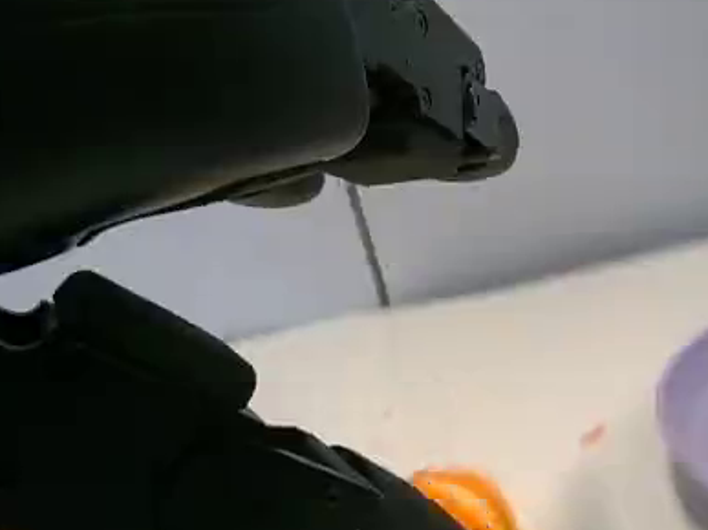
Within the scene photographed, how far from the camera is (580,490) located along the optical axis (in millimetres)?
257

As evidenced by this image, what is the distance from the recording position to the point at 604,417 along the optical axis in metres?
0.301

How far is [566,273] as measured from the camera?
49.4cm

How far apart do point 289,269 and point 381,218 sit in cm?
7.8

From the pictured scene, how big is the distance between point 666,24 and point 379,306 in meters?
0.262

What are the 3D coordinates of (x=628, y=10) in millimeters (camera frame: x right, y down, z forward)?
(168, -156, 447)

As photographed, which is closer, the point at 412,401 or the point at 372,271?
the point at 412,401

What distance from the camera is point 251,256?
1.737 feet

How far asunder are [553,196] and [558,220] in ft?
0.056

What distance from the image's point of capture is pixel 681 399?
27.0 centimetres

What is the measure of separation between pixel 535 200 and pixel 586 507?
10.97 inches

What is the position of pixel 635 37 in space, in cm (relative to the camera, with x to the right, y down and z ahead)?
(17.4, -14.1, 45.1)

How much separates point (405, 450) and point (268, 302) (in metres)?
0.239

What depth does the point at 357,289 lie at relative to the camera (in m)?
0.527

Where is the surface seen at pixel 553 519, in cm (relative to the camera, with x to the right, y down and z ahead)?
(7.0, 9.0, 24.5)

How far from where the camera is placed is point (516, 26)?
458 mm

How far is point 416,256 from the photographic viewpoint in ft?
1.683

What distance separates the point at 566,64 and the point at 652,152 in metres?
0.081

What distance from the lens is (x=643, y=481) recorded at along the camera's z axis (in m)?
0.252
